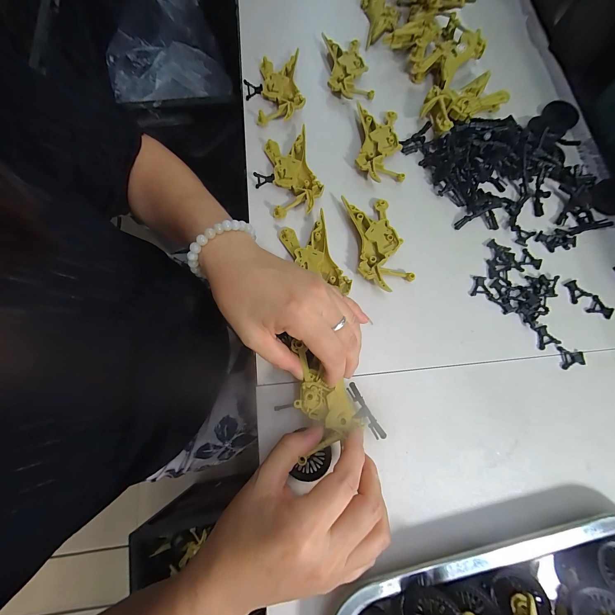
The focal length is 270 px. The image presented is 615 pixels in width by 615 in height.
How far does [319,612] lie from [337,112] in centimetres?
47.9

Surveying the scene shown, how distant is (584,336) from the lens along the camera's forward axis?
0.251 metres

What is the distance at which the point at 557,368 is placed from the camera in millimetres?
245

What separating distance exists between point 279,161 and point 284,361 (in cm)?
21.7

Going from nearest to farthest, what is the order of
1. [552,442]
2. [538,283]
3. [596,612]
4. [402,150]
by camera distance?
[596,612] < [552,442] < [538,283] < [402,150]

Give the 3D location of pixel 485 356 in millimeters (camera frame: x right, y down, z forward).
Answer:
(164, 45, 247)

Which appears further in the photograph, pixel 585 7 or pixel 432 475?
pixel 585 7

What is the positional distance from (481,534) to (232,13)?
95.6cm

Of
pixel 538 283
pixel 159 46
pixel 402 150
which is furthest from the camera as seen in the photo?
pixel 159 46

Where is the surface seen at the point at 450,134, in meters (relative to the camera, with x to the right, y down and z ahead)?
(0.155, -0.188, 0.291)

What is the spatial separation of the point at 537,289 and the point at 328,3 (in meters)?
0.511

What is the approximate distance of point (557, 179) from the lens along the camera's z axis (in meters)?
0.291

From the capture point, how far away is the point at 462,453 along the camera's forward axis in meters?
0.227

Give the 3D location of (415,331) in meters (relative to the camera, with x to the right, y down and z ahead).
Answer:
(0.102, 0.022, 0.253)

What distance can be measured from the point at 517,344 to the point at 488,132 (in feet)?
0.713

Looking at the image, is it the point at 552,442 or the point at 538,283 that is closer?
the point at 552,442

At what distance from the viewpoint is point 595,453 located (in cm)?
22.6

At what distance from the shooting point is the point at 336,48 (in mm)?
330

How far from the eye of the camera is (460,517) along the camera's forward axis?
0.213m

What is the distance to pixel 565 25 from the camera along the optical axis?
33.1 cm

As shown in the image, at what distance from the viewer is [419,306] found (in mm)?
259

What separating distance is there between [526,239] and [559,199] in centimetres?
6.5

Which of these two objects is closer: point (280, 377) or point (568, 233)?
point (280, 377)
